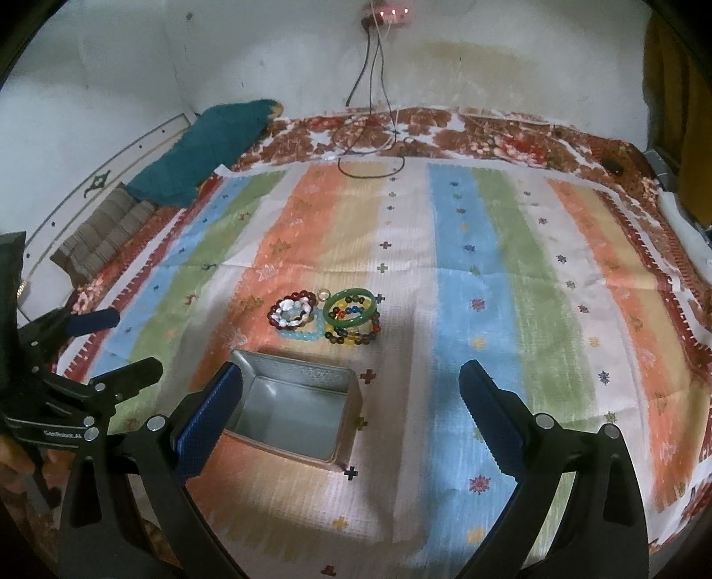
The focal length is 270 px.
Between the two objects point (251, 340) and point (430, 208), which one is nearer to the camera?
point (251, 340)

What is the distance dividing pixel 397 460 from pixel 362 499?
55 millimetres

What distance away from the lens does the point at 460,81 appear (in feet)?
2.33

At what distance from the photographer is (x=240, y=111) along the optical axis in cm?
85.6

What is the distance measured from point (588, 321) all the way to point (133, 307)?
0.82 meters

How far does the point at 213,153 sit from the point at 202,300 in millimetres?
627

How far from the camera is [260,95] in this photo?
0.89m

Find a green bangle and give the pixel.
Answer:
[348, 306]

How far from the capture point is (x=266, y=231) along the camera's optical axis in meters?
0.52

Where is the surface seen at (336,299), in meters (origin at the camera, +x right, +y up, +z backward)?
(-0.027, -0.011, -0.391)

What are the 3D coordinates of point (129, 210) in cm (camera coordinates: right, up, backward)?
(-76.3, 27.4, -66.0)

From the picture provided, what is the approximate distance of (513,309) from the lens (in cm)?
33.8

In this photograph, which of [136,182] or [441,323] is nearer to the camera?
[441,323]

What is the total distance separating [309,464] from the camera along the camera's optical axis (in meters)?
0.24

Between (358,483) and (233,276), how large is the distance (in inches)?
14.83

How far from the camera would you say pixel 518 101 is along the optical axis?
693 mm

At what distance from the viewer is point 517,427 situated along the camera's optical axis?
6.5cm

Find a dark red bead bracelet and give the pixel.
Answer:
(290, 310)

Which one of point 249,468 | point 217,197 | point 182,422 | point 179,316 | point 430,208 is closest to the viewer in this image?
point 182,422
